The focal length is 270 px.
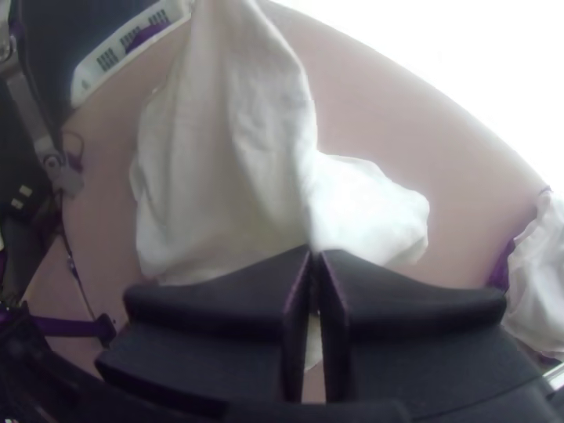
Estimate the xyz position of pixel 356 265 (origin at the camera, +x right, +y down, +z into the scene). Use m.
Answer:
(0.021, 0.016, 0.073)

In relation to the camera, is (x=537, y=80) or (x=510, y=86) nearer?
(x=537, y=80)

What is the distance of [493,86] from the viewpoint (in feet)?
1.23

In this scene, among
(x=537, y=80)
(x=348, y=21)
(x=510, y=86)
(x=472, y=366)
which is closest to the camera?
(x=472, y=366)

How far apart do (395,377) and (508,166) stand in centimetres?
47.2

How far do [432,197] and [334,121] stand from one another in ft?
0.64

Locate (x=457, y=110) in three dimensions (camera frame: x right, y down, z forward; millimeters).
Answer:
(305, -173, 375)

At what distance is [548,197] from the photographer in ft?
0.75

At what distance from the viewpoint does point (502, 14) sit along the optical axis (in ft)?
0.88

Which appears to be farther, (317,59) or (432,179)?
(317,59)

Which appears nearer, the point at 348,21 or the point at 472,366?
the point at 472,366

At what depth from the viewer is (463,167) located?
1.128 feet

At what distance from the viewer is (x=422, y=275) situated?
1.027 feet

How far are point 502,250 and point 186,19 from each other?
0.94m

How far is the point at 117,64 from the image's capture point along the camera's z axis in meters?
0.62

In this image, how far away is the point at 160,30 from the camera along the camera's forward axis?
0.63 meters

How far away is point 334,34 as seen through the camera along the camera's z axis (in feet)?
1.58

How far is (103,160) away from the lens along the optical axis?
486 millimetres

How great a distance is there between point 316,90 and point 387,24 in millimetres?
281

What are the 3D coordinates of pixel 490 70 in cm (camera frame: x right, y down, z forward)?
(41.8, -27.9, 36.5)

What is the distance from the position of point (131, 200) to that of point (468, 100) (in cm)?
64.6

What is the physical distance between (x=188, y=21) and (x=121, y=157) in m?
0.47

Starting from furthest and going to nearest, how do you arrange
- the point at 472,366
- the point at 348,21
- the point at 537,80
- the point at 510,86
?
the point at 348,21
the point at 510,86
the point at 537,80
the point at 472,366
